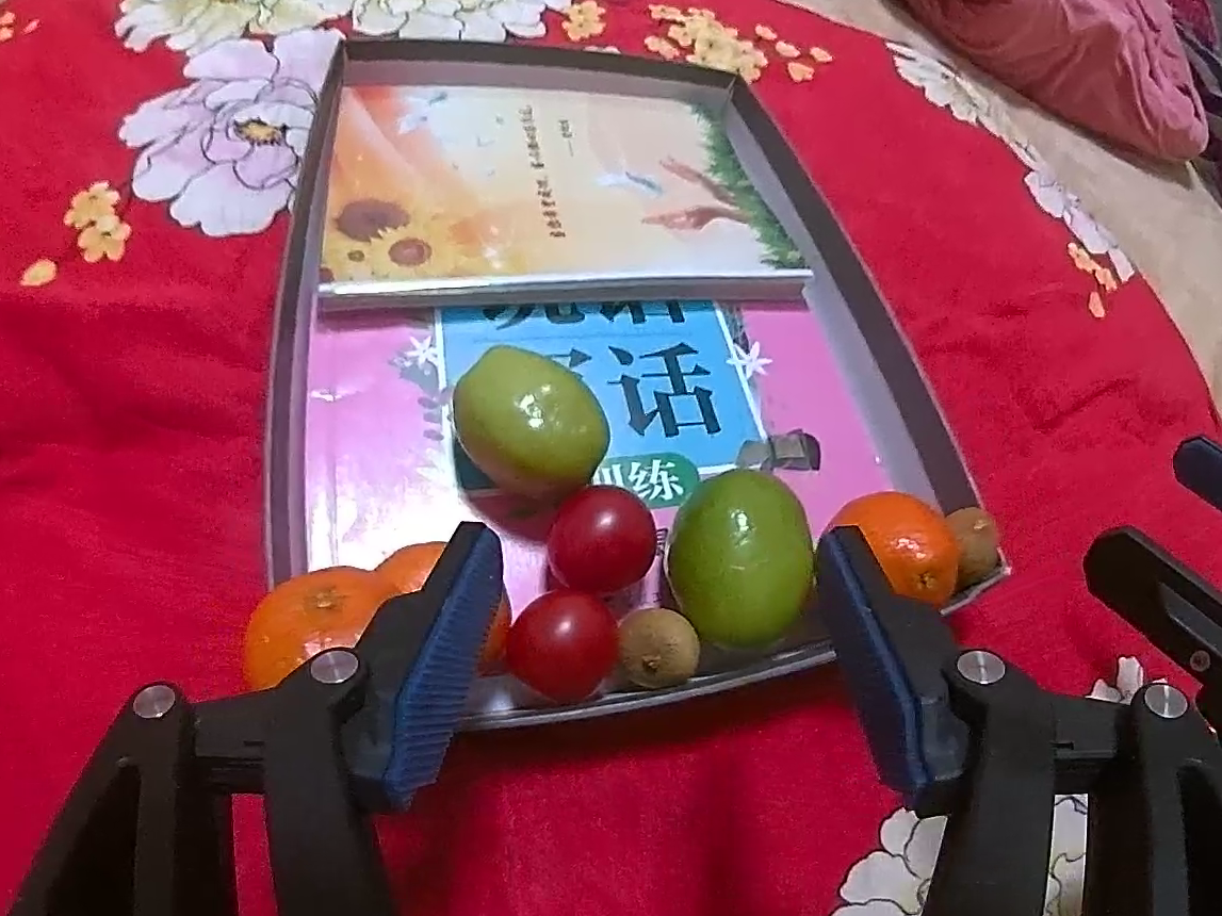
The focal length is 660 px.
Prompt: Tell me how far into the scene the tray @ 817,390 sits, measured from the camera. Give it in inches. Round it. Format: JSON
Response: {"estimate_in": 10}

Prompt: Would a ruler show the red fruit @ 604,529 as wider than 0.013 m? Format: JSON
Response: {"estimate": true}

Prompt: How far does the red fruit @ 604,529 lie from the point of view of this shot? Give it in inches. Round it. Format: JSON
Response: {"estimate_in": 7}

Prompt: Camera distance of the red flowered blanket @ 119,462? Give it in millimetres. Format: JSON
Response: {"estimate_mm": 161}

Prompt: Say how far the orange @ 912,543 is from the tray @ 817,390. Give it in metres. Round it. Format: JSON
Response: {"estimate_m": 0.11}

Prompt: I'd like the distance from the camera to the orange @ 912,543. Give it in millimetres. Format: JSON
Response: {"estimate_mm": 162}

